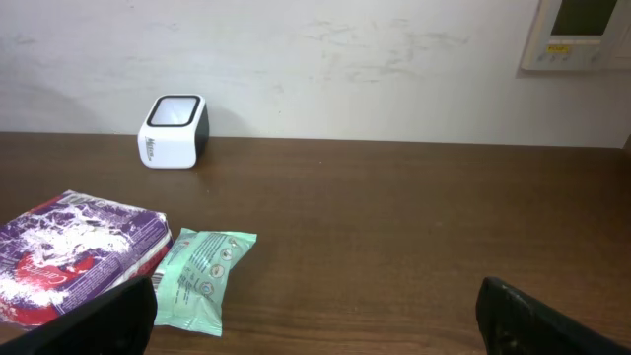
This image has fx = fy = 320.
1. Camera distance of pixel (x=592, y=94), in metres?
0.556
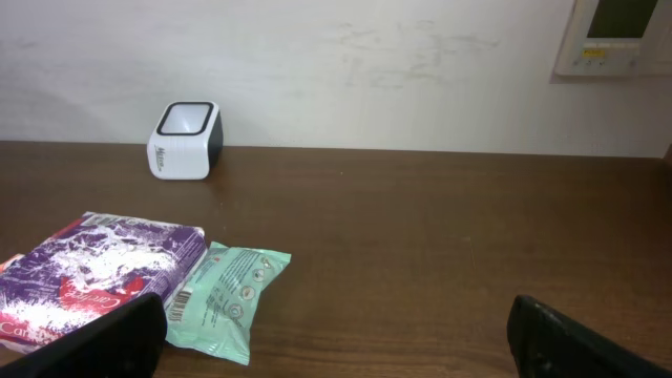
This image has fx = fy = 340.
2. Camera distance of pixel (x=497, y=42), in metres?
0.523
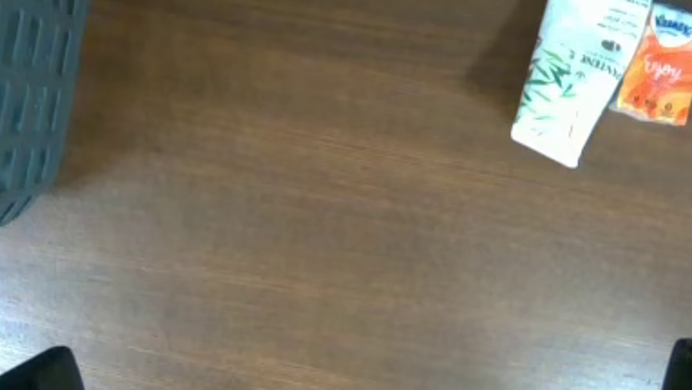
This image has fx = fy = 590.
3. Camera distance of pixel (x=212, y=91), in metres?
0.416
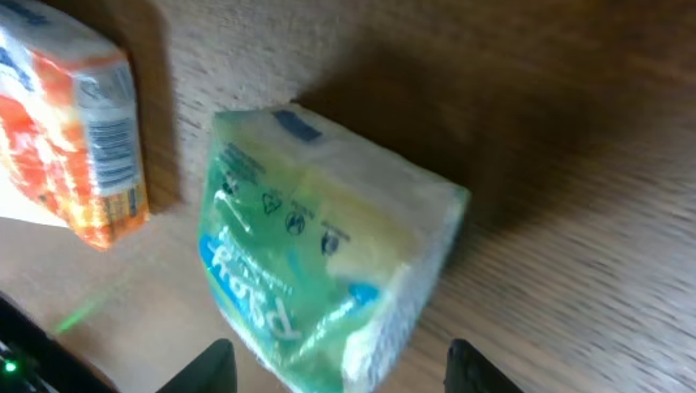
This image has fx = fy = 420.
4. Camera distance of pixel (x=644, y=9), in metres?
0.063
